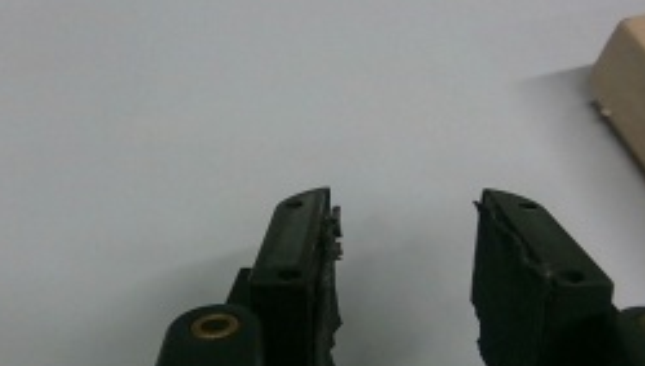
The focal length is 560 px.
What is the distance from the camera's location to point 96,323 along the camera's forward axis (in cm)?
13.1

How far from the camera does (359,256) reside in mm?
142

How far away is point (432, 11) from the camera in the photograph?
196 millimetres

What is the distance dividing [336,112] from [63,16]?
97mm

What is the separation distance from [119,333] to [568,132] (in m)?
0.136

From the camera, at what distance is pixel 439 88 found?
17.5 centimetres

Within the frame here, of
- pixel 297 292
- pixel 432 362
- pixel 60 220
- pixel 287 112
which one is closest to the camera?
pixel 297 292

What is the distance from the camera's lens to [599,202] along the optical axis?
5.98 inches

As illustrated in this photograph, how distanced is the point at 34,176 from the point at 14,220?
1.4 centimetres

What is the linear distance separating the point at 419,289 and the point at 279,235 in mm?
60

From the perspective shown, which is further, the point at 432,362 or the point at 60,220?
the point at 60,220

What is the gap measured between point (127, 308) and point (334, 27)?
11.1cm

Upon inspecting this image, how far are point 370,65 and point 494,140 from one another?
0.151 ft

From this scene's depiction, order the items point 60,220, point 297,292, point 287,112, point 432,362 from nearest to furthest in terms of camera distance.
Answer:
point 297,292 → point 432,362 → point 60,220 → point 287,112

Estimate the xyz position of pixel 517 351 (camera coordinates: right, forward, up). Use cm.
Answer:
(2.9, 8.0, -2.5)

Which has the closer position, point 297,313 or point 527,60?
point 297,313

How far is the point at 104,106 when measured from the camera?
0.553 ft

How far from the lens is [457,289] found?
13.7 cm

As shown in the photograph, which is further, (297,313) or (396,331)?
(396,331)

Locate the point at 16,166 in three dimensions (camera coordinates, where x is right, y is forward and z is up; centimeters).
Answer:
(-8.2, 15.6, 0.4)

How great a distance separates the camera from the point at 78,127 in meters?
0.164

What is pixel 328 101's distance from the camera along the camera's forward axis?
0.172 meters

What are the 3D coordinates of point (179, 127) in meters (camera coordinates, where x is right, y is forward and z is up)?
(-0.041, 0.165, 0.016)
